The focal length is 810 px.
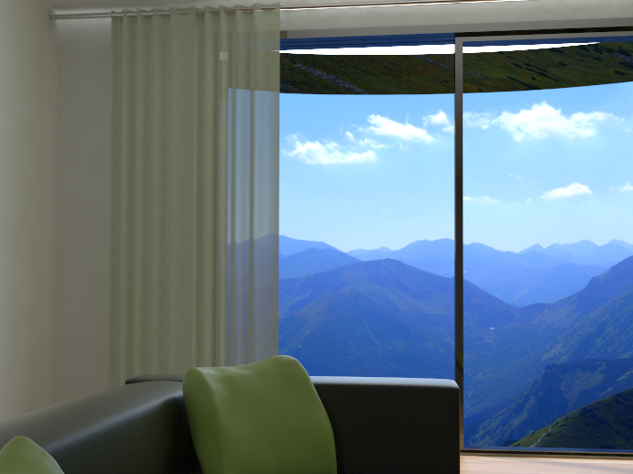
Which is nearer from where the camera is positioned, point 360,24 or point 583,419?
point 360,24

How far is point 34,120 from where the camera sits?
4.67 m

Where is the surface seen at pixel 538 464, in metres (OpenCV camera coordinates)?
(1.19, 1.22, 4.33)

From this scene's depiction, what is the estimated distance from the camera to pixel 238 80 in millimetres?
4753

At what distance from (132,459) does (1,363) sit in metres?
2.77

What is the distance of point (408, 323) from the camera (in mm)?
10792

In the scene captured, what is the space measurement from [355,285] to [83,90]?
6.35 m

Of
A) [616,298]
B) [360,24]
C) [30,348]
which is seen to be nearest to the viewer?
[30,348]

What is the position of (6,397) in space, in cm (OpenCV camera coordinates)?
(-165, 86, 426)

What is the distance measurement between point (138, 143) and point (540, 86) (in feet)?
24.2

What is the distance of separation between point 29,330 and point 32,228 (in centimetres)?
58

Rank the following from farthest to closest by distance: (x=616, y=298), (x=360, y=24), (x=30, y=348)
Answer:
(x=616, y=298) > (x=360, y=24) > (x=30, y=348)

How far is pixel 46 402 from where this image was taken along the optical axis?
15.5 ft

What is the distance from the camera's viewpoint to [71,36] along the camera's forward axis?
503 centimetres

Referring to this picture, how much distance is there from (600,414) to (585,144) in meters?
3.45

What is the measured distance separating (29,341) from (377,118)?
7.27 m

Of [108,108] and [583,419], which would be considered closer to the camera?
[108,108]

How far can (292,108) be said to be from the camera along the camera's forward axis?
11.0m

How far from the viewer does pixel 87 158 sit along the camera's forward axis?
16.3 ft

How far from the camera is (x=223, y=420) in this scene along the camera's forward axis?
2.08 metres

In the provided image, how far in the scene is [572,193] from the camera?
10588mm

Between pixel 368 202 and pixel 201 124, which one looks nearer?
pixel 201 124

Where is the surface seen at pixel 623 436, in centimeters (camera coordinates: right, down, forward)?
(384, 250, 1012)
